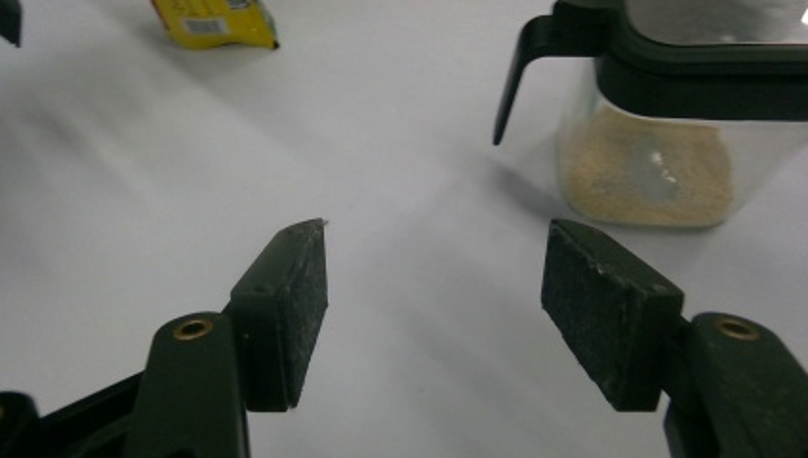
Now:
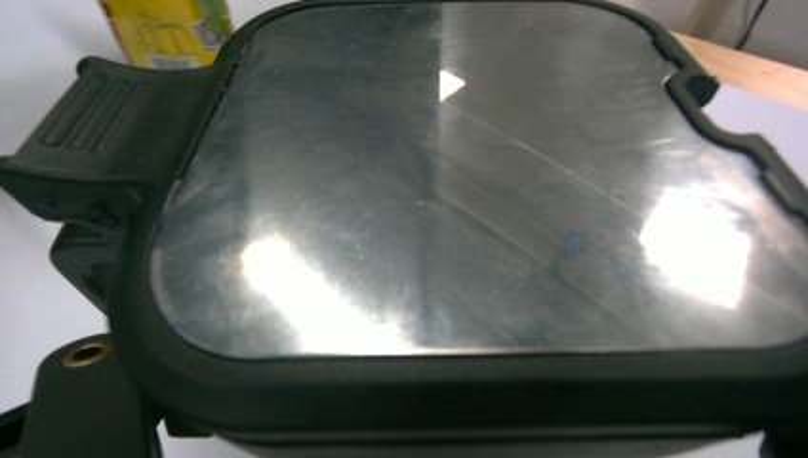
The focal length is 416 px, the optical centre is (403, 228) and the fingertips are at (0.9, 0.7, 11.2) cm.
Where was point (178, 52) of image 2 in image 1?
[208, 13]
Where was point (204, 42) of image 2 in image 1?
[230, 2]
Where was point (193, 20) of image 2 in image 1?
out of view
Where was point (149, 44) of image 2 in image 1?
[183, 8]
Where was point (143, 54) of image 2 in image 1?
[178, 18]
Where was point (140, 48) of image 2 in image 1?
[174, 12]
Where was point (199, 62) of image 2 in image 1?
[226, 20]
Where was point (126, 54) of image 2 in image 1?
[162, 19]
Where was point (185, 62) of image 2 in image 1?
[216, 22]
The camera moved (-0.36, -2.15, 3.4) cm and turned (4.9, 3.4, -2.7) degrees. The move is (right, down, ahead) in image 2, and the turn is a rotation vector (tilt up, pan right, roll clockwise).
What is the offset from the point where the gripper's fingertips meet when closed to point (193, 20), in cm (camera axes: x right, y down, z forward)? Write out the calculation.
Match in image 1: out of view, so can't triangulate
Depth by eye ≈ 22.5 cm
Right of the camera ≈ -11.5 cm
Down from the camera ≈ -11.4 cm
Offset = (right, down, depth) - fingertips = (-11.5, -11.4, 22.5) - (0.9, 0.7, 11.2) = (-12.4, -12.1, 11.3) cm
Between the fingers? no
